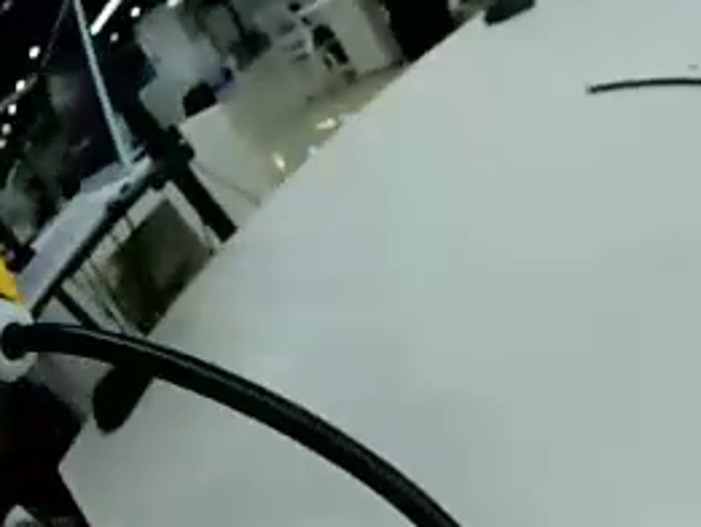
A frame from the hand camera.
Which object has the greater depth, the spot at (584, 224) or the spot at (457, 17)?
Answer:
spot at (457, 17)
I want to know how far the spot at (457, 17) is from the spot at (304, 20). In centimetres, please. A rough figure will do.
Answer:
163
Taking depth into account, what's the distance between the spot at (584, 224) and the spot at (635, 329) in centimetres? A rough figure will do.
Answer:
11
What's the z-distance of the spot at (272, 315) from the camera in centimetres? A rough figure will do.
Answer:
50
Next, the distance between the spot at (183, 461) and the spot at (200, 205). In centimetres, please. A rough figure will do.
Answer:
51
